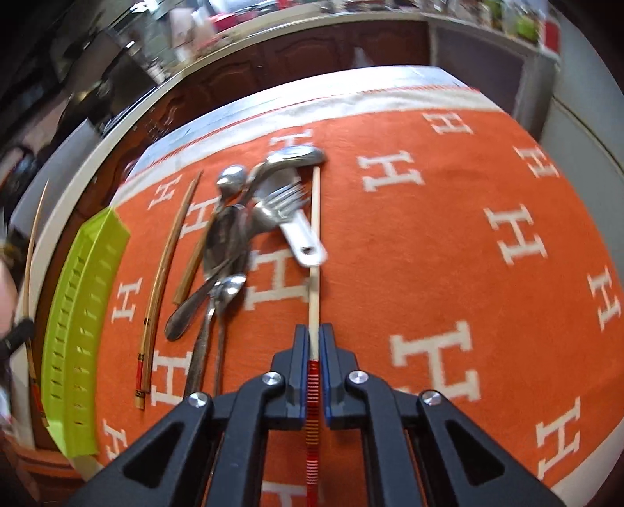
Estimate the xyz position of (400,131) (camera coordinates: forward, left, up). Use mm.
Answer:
(195, -86, 135)

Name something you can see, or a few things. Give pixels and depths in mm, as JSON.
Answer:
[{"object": "shorter dark brown chopstick", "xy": [189, 275], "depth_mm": 168}, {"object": "white-handled utensil", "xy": [302, 242], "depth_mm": 138}]

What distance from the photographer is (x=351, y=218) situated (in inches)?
6.28

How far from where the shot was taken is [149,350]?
148 millimetres

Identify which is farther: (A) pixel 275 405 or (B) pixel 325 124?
(B) pixel 325 124

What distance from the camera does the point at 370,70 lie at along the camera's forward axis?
0.312 m

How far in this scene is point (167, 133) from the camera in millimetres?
609

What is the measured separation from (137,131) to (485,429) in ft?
2.862

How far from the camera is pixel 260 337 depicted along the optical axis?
0.448 feet

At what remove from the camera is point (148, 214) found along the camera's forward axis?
240 millimetres

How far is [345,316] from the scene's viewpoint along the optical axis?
5.14 inches

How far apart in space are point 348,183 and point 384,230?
5.2 centimetres

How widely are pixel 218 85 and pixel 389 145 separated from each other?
1.011 m

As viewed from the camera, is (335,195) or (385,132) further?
(385,132)

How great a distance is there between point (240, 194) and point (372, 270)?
0.452 feet

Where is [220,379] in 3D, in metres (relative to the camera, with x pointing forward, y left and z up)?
(0.130, 0.057, -0.069)

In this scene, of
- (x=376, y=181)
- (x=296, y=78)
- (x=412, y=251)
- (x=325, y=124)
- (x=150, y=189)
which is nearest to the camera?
(x=412, y=251)

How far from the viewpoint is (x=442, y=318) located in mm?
115
